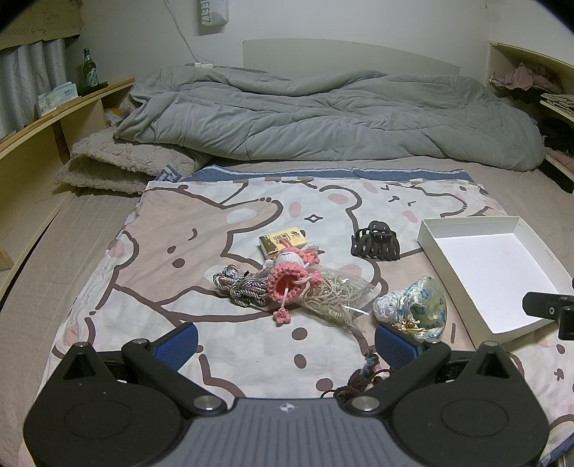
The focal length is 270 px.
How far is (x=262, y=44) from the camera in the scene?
0.933 metres

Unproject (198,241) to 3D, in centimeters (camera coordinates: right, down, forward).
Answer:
(-17.3, -4.0, 51.2)

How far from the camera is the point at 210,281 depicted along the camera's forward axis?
1.418 feet

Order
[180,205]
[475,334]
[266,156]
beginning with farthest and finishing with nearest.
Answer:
1. [266,156]
2. [180,205]
3. [475,334]

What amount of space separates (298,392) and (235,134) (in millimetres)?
701

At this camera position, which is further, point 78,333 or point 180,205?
point 180,205

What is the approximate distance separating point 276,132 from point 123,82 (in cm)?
86.1

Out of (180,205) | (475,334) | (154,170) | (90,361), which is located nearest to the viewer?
(90,361)

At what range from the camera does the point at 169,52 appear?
901 millimetres

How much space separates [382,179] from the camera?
2.206 feet

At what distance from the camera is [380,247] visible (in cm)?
45.2

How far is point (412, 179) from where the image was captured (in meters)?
0.655

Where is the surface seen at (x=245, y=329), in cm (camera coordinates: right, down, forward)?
(-5.7, 9.5, 36.3)

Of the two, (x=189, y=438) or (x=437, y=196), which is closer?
(x=189, y=438)

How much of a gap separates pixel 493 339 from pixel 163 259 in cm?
56.6

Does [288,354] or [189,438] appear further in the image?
[288,354]

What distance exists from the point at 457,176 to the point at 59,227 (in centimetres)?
122.8

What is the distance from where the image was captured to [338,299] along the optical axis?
35.7cm

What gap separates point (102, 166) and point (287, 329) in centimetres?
73.9

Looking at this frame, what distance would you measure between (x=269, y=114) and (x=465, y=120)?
0.837 m

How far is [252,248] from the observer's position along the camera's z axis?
0.491m

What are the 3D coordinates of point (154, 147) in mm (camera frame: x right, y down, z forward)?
(-386, -335, 663)

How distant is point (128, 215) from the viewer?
57.3 cm
